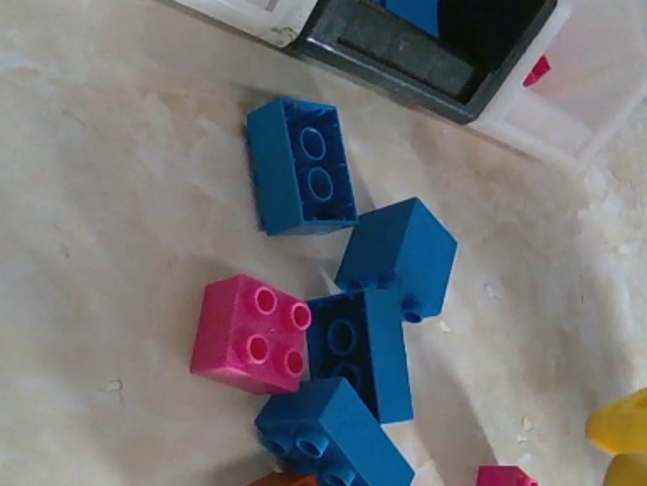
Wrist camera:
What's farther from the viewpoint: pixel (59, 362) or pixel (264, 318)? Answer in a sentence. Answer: Pixel (264, 318) is further.
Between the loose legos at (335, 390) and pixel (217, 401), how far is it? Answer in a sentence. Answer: I get 3.9 cm.
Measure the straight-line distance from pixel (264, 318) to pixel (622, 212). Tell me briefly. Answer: Approximately 41.3 cm.
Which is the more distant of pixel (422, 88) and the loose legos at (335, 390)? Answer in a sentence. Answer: It would be pixel (422, 88).
